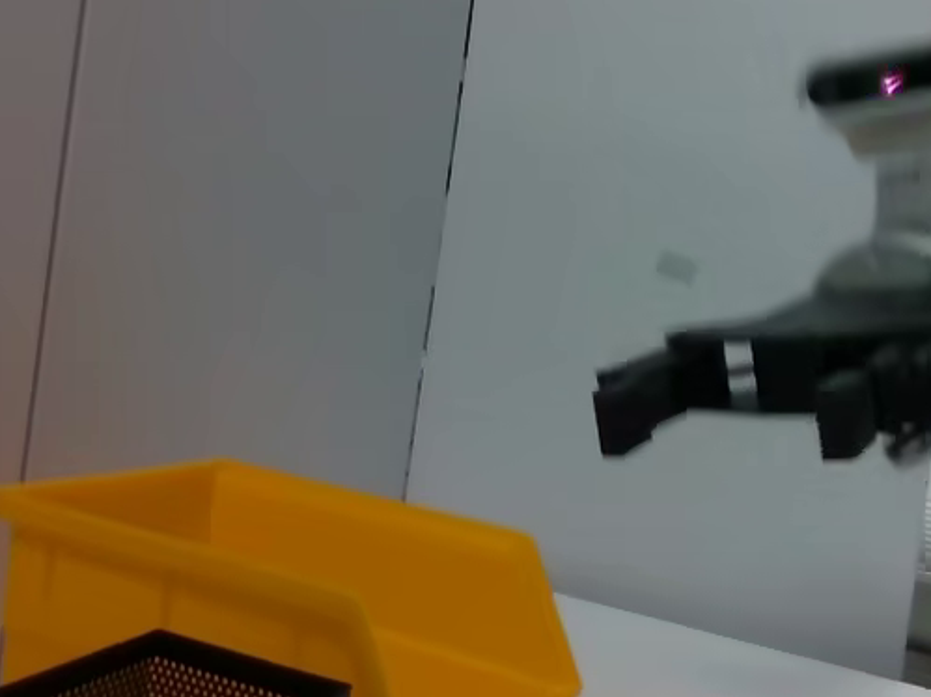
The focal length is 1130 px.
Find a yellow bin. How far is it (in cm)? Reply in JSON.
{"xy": [403, 601], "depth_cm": 53.0}
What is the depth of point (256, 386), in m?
0.711
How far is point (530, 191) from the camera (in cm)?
90.1
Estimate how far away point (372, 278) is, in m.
0.824
